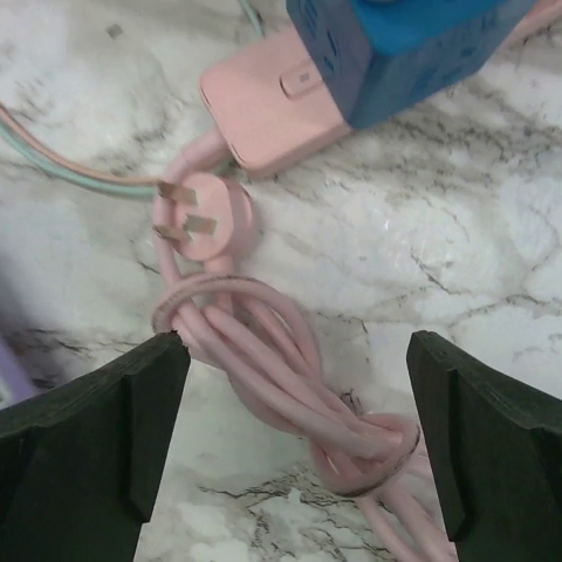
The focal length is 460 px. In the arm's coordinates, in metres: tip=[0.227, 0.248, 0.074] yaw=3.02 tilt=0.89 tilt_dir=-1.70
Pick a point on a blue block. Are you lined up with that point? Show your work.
Blue block: pixel (384, 55)
Going straight down, the gripper lands at: (300, 330)
Error right in the image ≈ 0.025 m
Error up in the image ≈ 0.080 m
Image right, in the arm's axes = (cos(yaw), sin(yaw)) = (cos(3.02), sin(3.02)) = (-0.993, 0.121)
Image up, in the arm's axes = (-sin(yaw), cos(yaw)) = (-0.121, -0.993)
Move = error right × image right + error up × image up = 0.025 × (-0.993, 0.121) + 0.080 × (-0.121, -0.993) = (-0.035, -0.076) m
New position = tip + move = (0.227, 0.248) + (-0.035, -0.076) = (0.192, 0.172) m
Distance to move = √((-0.035)² + (-0.076)²) = 0.084 m
Lined up (within 0.02 m)? 0.084 ≥ 0.02, so no
